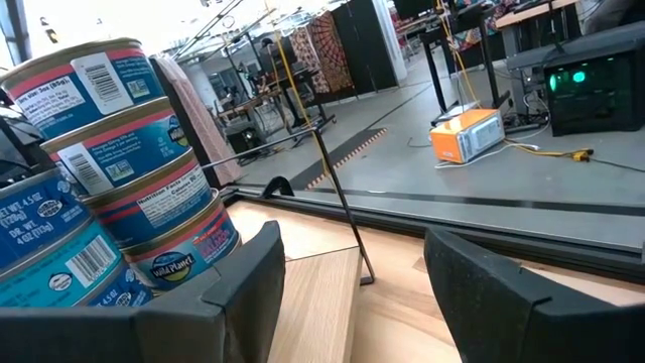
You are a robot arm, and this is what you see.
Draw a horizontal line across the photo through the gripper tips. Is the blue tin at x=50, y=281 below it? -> yep
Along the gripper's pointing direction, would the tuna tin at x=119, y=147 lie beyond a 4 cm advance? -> yep
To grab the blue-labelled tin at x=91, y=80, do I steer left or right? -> left
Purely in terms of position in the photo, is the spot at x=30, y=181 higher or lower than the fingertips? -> higher
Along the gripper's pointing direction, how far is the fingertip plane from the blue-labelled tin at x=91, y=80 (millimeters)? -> 102 mm
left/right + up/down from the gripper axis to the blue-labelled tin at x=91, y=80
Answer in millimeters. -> left 148 mm / up 46 mm
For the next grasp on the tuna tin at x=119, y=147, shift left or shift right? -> left
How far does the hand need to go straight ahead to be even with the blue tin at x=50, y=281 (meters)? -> 0.036 m
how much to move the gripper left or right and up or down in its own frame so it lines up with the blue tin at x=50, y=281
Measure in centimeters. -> left 14.6 cm / down 4.5 cm
